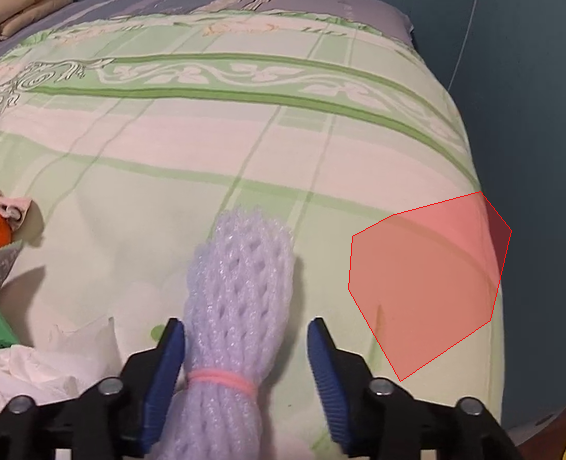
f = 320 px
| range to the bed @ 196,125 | 23.4 cm |
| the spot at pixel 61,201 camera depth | 19.1 cm |
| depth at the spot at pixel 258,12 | 59.4 cm |
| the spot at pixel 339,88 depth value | 26.5 cm |
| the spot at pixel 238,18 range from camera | 43.2 cm |
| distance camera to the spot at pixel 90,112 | 26.6 cm |
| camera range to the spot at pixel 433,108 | 28.6 cm |
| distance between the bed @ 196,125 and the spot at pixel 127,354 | 17.8 cm |
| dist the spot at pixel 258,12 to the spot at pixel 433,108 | 51.7 cm |
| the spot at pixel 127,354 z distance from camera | 12.2 cm |
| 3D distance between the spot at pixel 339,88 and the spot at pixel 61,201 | 24.8 cm |
